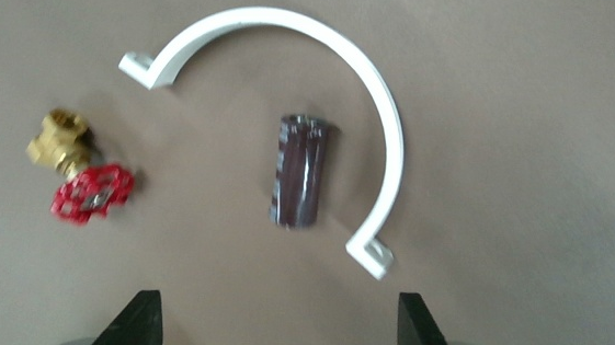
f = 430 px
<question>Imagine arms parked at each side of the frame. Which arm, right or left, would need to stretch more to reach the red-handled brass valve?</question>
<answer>right</answer>
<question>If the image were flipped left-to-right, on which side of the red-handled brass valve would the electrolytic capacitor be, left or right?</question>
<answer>left</answer>
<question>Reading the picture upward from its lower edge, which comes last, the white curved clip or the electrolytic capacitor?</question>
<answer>the white curved clip</answer>
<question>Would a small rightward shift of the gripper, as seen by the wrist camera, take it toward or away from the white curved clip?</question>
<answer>toward</answer>
